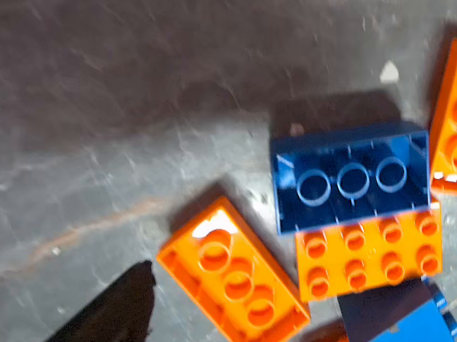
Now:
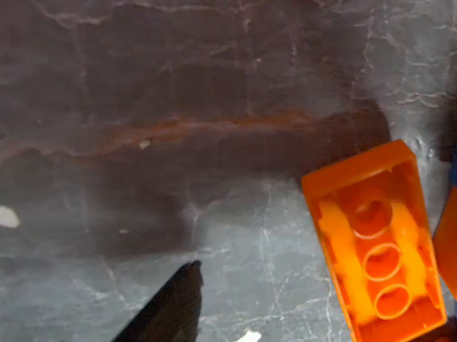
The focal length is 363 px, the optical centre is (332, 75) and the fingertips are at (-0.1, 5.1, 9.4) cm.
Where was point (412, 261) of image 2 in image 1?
[268, 281]
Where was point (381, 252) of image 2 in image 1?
[235, 280]
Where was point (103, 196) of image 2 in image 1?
[41, 291]
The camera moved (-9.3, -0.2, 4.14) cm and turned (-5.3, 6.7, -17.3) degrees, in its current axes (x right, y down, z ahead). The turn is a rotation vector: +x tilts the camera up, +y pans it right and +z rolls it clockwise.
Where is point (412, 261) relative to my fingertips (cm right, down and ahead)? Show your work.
Same point in image 1: (268, 281)
Lens distortion: small
Corrected for the turn = (268, 281) rotated by (5.3, -6.7, 17.3) degrees = (174, 212)
Shift in x = 174 - 412 = -238 px
Pixels from centre = 174 - 332 = -158 px
Depth = (focal length × move right - pixels from centre × move ahead) / shift = (363 × (-9.3) - (-158) × 4.14) / (-238) = (-3375.9 - (-654.12)) / (-238) = -2721.78 / (-238) = 11.4 cm
Right of the camera ≈ 2.5 cm
Down from the camera ≈ 5.6 cm
From the fingertips = (right, down, depth) - fingertips = (2.5, 5.6, 11.4) - (-0.1, 5.1, 9.4) = (2.6, 0.5, 2.0) cm
Is that point where the fingertips would close? no
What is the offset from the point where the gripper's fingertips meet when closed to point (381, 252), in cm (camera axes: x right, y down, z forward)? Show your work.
Same point in image 1: (235, 280)
Lens distortion: small
Corrected for the turn = (235, 280) rotated by (5.3, -6.7, 17.3) degrees = (141, 203)
Shift in x = 141 - 381 = -240 px
Pixels from centre = 141 - 332 = -191 px
Depth = (focal length × move right - pixels from centre × move ahead) / shift = (363 × (-9.3) - (-191) × 4.14) / (-240) = (-3375.9 - (-790.74)) / (-240) = -2585.16 / (-240) = 10.8 cm
Right of the camera ≈ 1.5 cm
Down from the camera ≈ 4.9 cm
From the fingertips = (right, down, depth) - fingertips = (1.5, 4.9, 10.8) - (-0.1, 5.1, 9.4) = (1.6, -0.2, 1.4) cm
Is that point where the fingertips would close? maybe
